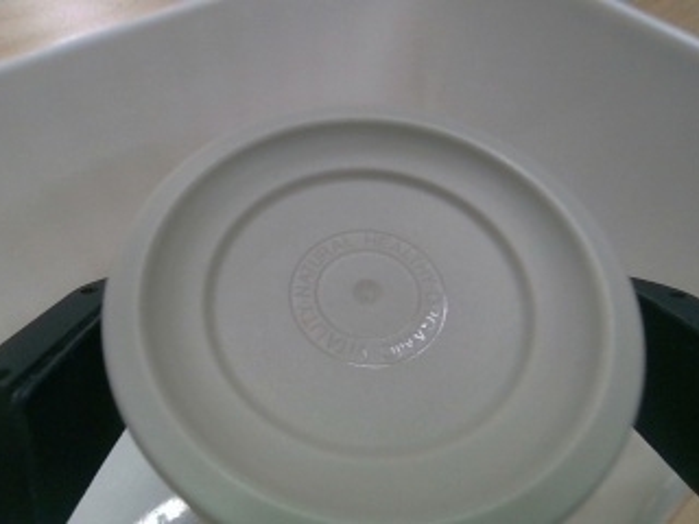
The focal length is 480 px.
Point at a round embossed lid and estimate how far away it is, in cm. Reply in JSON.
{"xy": [372, 326], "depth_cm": 7.3}
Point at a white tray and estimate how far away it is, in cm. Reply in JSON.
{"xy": [25, 149], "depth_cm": 11.1}
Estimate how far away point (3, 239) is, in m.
0.12
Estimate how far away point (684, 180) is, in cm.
12.3
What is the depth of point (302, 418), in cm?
6.4
